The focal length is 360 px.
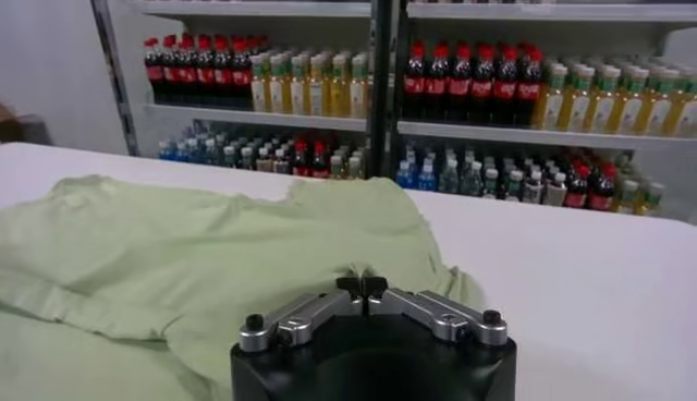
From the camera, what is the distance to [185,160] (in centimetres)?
146.9

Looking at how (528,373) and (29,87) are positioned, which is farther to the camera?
(29,87)

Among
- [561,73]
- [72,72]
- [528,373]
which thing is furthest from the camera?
[72,72]

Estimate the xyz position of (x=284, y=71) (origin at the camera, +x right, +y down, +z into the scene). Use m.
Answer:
(-0.241, -0.473, 1.279)

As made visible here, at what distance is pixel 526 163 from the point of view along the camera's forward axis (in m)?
1.310

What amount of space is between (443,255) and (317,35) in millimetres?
1311

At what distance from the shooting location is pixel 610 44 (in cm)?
128.7

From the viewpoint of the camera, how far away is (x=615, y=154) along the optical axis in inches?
52.29

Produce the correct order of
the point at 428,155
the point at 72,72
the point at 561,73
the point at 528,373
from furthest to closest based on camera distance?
the point at 72,72 → the point at 428,155 → the point at 561,73 → the point at 528,373

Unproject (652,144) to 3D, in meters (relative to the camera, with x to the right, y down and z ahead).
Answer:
(0.906, -0.182, 1.079)

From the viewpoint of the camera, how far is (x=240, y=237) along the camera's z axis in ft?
1.387

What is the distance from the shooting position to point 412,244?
0.415 metres

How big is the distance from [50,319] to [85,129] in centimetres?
256.1

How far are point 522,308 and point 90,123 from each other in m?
2.755

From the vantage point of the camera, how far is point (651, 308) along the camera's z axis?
0.329 m

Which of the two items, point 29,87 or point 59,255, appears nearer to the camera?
point 59,255

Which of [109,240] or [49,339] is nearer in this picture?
[49,339]

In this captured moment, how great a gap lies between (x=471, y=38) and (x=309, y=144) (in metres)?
0.722

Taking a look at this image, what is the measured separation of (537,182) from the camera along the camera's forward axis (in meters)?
1.202

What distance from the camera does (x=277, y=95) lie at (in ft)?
4.242

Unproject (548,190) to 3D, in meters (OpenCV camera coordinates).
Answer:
(0.655, -0.049, 1.200)

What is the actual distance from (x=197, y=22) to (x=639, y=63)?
168.0 cm

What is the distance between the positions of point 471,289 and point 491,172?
0.973 metres
